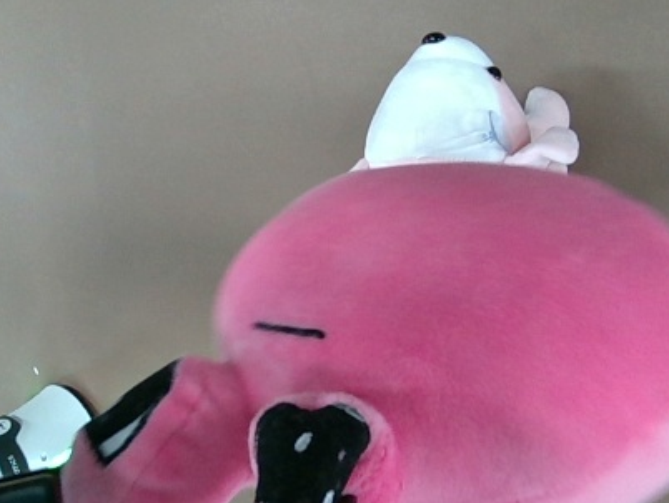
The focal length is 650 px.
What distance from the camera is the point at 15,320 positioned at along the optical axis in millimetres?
1028

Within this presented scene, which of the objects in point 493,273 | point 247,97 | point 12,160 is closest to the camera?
point 493,273

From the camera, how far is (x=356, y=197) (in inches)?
9.68

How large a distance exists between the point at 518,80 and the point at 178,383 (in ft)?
1.33

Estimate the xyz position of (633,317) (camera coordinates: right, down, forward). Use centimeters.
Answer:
(9.4, 2.1, 19.8)

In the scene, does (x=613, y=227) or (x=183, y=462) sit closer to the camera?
(x=183, y=462)

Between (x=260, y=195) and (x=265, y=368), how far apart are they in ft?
1.62

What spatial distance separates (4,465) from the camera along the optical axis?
0.86m

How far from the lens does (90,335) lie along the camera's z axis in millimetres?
925

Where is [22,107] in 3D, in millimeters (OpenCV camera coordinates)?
(-412, -189, 870)

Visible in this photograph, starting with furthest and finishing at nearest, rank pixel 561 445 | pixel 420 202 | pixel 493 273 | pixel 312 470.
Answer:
pixel 420 202
pixel 493 273
pixel 561 445
pixel 312 470

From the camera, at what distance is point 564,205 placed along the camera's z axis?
221 mm

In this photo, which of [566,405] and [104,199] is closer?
[566,405]

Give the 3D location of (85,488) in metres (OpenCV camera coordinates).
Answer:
(-0.069, 0.066, 0.175)

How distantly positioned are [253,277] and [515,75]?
36.2 centimetres

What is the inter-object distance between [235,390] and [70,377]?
882mm

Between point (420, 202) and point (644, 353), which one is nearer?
point (644, 353)

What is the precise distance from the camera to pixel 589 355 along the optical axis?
19.1 centimetres

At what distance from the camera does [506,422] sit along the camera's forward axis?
7.15 inches

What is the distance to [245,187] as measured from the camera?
0.69 metres

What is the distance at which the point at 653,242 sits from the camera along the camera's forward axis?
0.22 meters

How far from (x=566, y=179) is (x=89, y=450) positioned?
0.18 metres

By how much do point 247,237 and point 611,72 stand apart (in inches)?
15.65
